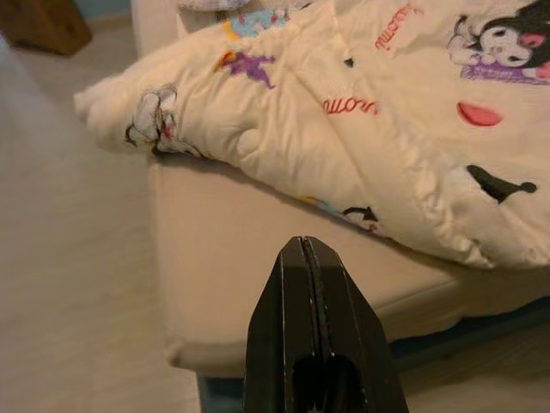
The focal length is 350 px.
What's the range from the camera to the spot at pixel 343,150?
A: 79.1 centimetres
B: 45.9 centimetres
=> B
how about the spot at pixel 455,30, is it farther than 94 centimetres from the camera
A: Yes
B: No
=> B
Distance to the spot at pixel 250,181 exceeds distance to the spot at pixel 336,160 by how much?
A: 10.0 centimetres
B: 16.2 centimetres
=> A
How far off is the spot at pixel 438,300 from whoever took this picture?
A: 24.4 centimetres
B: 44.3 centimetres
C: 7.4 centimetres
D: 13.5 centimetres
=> B
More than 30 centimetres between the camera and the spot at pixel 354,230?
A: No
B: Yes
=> B
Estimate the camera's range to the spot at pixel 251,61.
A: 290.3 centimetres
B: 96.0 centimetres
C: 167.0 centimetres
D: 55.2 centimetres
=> D
